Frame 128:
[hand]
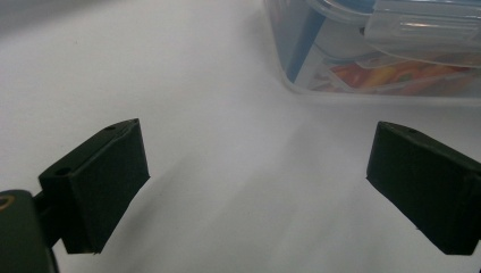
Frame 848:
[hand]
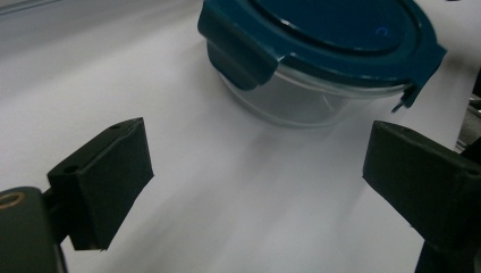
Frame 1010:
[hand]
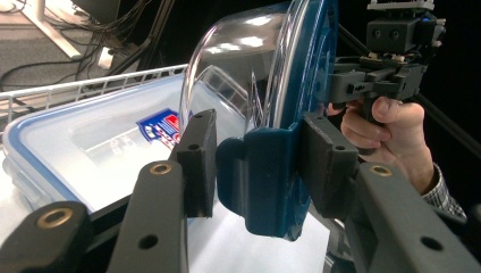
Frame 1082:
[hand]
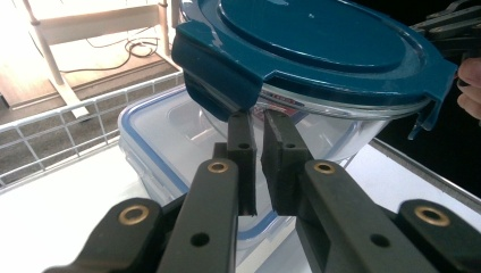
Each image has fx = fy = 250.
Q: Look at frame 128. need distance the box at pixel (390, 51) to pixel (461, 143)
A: about 9.2 centimeters
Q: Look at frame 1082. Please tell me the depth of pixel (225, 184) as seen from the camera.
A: about 6.9 centimeters
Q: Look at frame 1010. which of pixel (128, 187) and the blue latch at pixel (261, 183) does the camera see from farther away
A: pixel (128, 187)
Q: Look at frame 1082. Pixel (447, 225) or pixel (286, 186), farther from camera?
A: pixel (286, 186)
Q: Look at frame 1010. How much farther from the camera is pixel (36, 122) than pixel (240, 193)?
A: about 3.6 centimeters
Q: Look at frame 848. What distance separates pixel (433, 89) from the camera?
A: about 24.9 centimeters
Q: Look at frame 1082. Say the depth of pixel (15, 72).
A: about 153.6 centimeters
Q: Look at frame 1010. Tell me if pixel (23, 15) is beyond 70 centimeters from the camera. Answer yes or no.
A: yes
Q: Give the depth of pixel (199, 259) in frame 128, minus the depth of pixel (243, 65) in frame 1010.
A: -3.2 centimeters
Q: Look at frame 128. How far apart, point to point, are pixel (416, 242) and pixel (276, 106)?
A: about 10.0 centimeters
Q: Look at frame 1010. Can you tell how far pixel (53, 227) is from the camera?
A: about 5.4 centimeters
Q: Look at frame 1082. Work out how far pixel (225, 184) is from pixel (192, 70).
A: about 9.0 centimeters
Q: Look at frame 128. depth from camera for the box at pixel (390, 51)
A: about 11.5 centimeters
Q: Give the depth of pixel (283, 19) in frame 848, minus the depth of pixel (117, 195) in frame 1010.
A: -3.2 centimeters
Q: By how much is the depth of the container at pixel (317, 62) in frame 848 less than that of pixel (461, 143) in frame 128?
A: 4.2 centimeters
